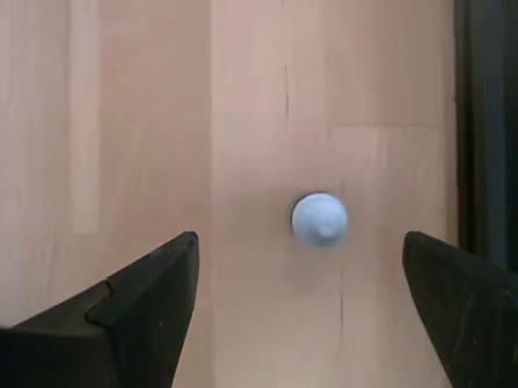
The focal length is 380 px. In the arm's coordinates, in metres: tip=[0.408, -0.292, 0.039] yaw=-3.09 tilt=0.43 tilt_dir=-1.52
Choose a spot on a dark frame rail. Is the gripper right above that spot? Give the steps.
Dark frame rail: pixel (497, 110)
Spot straight below the gripper: (285, 245)
Offset right in the picture: about 0.077 m
Offset up in the picture: about 0.050 m
Picture right, in the arm's axes = (cos(yaw), sin(yaw)) = (cos(-3.09), sin(-3.09)) = (-0.999, -0.052)
Picture up, in the arm's axes = (-sin(yaw), cos(yaw)) = (0.052, -0.999)
Move = offset right * picture right + offset up * picture up = 0.077 * (-0.999, -0.052) + 0.050 * (0.052, -0.999) = (-0.074, -0.054) m
New position = tip + move = (0.408, -0.292) + (-0.074, -0.054) = (0.334, -0.346) m
Length of the move = sqrt((-0.074)^2 + (-0.054)^2) = 0.092 m
Lined up (within 0.02 m)? 0.092 >= 0.02, so no
